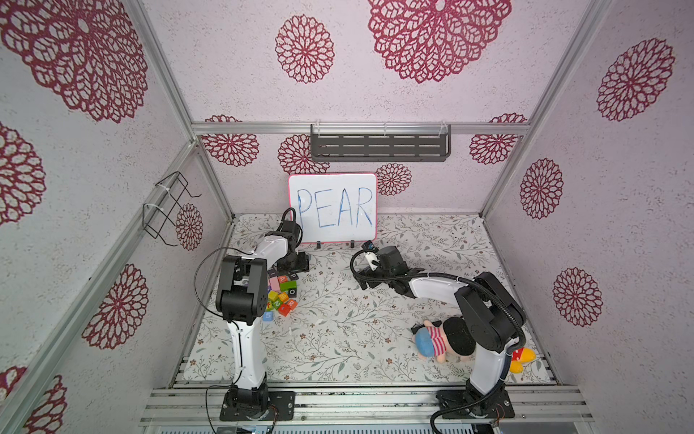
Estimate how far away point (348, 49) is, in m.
0.78
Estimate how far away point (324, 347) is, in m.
0.86
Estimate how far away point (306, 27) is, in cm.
74.2
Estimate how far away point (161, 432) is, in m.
0.72
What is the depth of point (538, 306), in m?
0.95
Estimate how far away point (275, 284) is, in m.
0.99
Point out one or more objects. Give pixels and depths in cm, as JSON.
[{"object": "striped plush doll", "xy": [448, 339], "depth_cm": 80.6}, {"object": "pink framed whiteboard", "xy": [330, 208], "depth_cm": 107.0}, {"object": "long green block", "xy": [285, 286], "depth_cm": 99.5}, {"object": "yellow plush toy red dress", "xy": [521, 356], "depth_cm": 79.4}]
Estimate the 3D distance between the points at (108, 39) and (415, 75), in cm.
80.2
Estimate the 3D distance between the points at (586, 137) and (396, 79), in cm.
56.5
